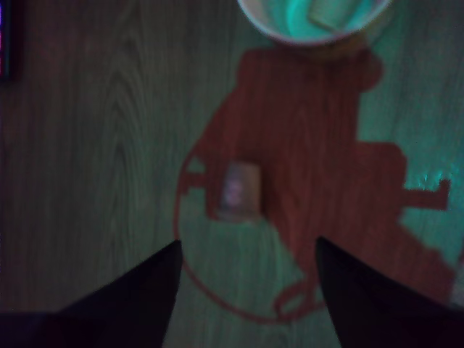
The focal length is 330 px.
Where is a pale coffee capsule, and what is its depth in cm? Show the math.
Location: (238, 191)
Edge pixels: (238, 221), (247, 162)
Size in the image = sqrt((247 - 238)^2 + (221 - 162)^2) = 60 px
True size: about 4.4 cm
Depth = focal length * true size / size in the image = 330 * 4.4 / 60 = 24.2 cm
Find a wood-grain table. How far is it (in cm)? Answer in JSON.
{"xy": [87, 145], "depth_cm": 32.5}
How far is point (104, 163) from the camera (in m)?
0.319
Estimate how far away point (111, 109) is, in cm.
30.7
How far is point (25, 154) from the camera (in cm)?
36.4
